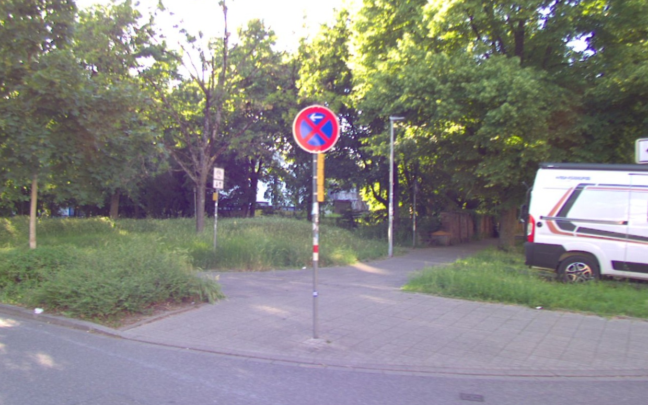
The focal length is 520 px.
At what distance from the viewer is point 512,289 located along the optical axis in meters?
9.94

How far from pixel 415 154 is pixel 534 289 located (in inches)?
411

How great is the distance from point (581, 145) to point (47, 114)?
649 inches

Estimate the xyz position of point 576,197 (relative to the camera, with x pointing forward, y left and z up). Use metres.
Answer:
(11.51, -5.16, 0.10)

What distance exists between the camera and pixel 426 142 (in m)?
20.3

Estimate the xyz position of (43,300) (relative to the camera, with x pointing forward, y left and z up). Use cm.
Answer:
(803, 459, -155)

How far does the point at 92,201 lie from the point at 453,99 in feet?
38.0

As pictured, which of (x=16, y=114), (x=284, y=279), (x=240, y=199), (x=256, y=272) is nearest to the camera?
(x=16, y=114)

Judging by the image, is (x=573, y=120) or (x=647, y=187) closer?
(x=647, y=187)

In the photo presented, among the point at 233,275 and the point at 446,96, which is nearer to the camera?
the point at 233,275

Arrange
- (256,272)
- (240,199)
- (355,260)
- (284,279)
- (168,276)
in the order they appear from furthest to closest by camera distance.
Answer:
(240,199) → (355,260) → (256,272) → (284,279) → (168,276)

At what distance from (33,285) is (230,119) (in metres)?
25.8

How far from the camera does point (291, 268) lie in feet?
46.8

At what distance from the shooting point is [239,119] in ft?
104

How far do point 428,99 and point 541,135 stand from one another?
387cm

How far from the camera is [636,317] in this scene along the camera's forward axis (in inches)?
339

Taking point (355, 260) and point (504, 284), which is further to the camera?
point (355, 260)

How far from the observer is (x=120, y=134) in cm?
1152

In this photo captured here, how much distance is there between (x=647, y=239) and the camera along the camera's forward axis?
1093cm

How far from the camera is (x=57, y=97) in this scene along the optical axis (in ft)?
30.1

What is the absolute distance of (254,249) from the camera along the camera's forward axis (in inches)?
571

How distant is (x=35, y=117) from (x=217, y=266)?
19.9 ft

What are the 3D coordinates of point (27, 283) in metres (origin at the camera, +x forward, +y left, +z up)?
(9.21, 5.58, -1.48)
